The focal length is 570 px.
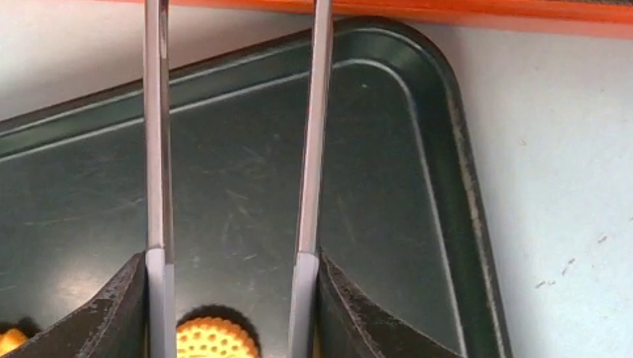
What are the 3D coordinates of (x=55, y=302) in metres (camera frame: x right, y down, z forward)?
(-0.131, 0.062, 0.266)

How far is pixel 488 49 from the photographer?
0.809ft

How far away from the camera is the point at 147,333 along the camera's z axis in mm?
107

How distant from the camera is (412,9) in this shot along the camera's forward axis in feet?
0.66

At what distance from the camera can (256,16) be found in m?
0.24

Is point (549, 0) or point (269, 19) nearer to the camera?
point (549, 0)

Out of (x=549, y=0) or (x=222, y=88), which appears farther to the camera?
(x=222, y=88)

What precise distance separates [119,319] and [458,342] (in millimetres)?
206

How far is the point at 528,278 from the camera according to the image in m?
0.26

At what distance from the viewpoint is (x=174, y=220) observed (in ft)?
0.85

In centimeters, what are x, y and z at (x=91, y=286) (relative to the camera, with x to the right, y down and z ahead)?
(-11.1, 5.3, 26.4)

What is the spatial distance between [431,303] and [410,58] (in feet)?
0.36

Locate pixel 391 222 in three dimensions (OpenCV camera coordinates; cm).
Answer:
(3.2, 1.9, 25.8)

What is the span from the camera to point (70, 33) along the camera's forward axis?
0.24 m

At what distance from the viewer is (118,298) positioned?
10.3 cm

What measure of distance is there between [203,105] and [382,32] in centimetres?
8.2

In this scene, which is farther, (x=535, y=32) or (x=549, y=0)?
(x=535, y=32)

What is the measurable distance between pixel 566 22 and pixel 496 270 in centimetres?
10.8

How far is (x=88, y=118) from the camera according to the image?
0.24 metres

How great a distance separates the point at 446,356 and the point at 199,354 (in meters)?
0.20

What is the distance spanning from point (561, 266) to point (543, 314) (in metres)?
0.02
